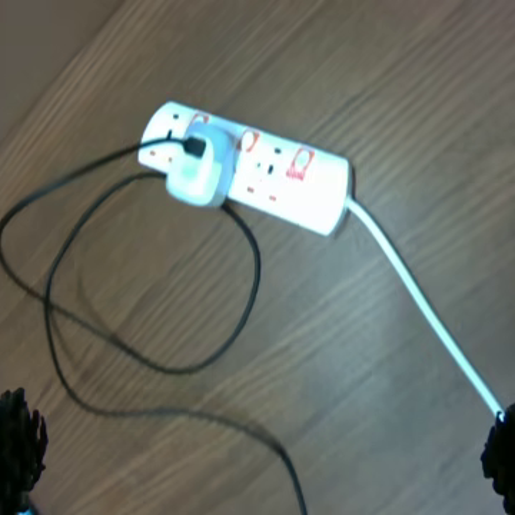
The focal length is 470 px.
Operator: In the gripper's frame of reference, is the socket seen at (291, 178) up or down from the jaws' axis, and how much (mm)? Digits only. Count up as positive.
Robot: -34
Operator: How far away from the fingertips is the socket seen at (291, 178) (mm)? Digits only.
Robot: 321
